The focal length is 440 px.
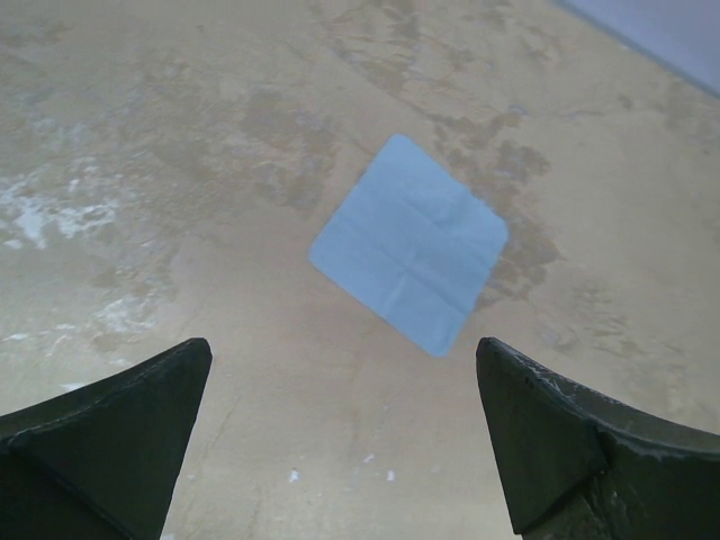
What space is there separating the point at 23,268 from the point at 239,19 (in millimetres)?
222

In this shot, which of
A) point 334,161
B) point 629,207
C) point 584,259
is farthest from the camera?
point 629,207

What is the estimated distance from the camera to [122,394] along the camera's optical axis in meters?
0.093

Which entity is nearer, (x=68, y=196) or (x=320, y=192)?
(x=68, y=196)

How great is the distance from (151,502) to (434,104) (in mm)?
355

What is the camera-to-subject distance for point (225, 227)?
0.295 m

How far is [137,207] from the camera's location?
27.6cm

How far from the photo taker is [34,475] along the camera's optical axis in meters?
0.069

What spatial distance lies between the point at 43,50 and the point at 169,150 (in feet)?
0.301

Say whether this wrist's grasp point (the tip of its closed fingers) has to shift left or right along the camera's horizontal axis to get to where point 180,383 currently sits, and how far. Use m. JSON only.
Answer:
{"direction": "left", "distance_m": 0.044}

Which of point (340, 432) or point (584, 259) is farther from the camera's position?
point (584, 259)

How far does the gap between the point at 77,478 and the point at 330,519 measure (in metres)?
0.253

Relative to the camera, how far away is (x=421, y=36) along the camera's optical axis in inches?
14.96

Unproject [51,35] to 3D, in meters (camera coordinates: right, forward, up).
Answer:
(-0.196, 0.271, 0.149)

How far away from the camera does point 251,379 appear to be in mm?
288

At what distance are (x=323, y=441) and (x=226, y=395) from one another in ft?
0.241

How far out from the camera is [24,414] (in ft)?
0.267

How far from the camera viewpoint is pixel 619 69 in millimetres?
478

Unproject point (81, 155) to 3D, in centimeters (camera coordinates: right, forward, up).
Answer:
(-17.6, 26.8, 7.3)

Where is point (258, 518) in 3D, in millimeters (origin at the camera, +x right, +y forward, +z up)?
(-69, 277, -156)

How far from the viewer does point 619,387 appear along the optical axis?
0.412m

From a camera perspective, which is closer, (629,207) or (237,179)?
(237,179)

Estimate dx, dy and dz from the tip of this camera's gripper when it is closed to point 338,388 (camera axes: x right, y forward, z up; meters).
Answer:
(-0.011, 0.161, -0.056)

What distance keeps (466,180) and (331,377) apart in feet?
0.660

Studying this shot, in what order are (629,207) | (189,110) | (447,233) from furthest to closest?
(629,207) > (447,233) > (189,110)

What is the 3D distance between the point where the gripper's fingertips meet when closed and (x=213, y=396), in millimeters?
166

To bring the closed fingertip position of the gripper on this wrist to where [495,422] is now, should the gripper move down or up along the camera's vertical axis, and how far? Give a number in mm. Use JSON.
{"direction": "down", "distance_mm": 19}
